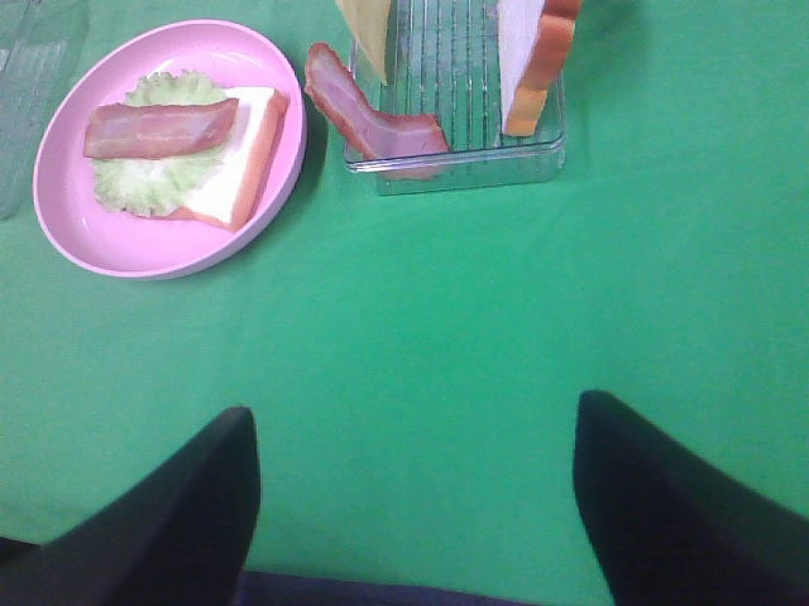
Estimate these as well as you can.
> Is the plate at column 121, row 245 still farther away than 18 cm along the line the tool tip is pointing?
yes
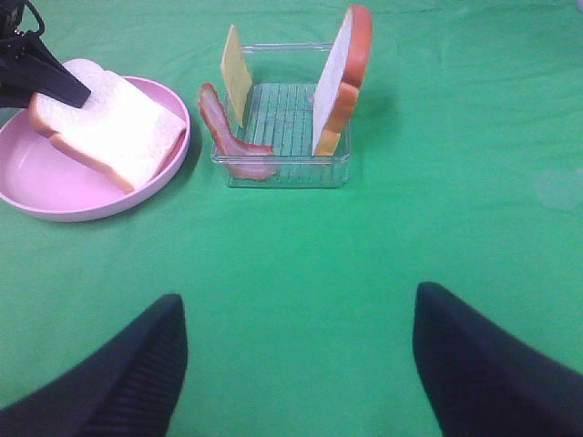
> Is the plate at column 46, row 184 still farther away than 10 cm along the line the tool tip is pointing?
yes
